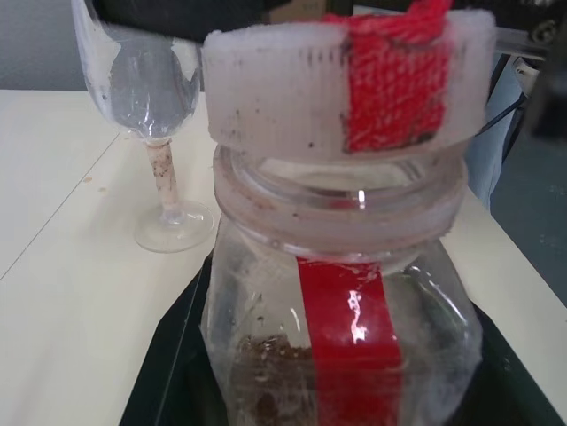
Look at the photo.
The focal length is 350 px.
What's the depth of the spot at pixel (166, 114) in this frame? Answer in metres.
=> roughly 0.231 m
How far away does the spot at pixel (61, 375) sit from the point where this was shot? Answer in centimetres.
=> roughly 20.3 cm
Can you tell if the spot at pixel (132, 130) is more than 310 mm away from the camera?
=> no
